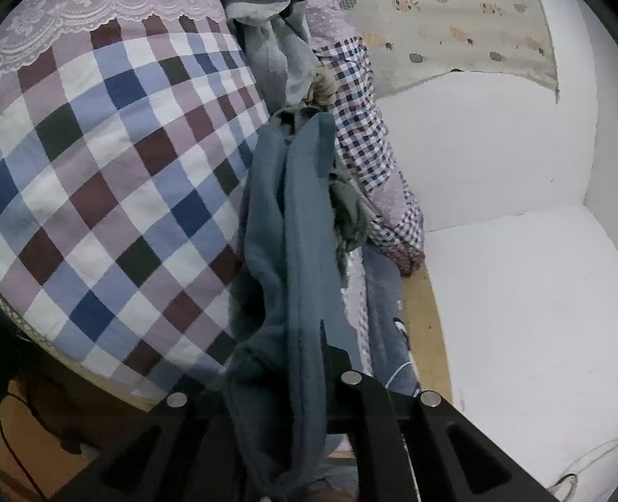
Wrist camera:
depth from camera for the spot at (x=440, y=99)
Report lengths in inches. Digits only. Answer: 45.3
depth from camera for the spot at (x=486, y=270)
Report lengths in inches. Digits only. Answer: 55.5
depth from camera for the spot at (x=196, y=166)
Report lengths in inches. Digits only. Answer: 6.4
